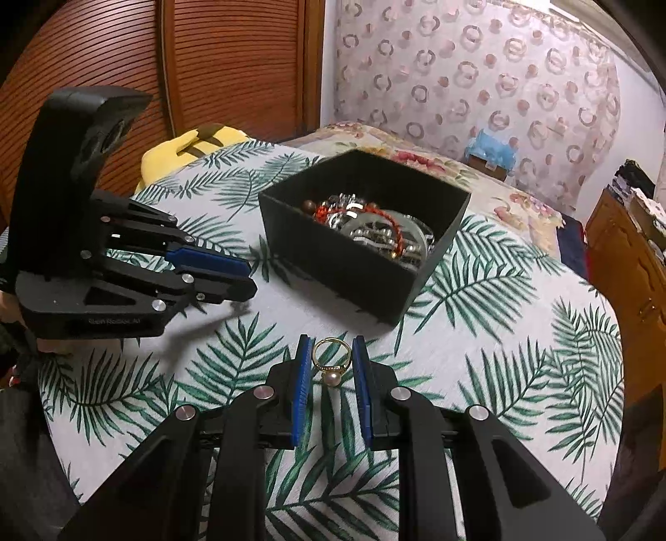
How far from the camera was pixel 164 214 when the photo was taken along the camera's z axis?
15.3 cm

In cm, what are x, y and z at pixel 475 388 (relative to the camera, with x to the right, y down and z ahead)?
(9.5, 7.1, 14.0)

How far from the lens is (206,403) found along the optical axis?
0.430 feet

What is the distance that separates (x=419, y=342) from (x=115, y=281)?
0.185 metres

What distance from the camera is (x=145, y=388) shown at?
0.428 feet

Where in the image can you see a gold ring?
(329,357)

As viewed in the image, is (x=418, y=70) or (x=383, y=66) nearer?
(x=418, y=70)

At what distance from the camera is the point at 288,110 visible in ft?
3.566

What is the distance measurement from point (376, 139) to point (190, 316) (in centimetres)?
132.6

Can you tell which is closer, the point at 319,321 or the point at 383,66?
the point at 319,321

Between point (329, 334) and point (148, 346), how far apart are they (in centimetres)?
13.8

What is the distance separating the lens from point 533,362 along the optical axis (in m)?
0.148

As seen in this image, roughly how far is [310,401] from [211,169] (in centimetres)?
36.0

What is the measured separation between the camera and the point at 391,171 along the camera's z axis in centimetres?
22.9

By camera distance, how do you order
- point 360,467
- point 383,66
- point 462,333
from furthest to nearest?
point 383,66 > point 462,333 > point 360,467

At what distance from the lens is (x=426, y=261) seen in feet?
0.434

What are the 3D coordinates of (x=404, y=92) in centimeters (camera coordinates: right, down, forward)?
(56.5, -146.9, 154.1)

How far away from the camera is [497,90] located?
1141mm
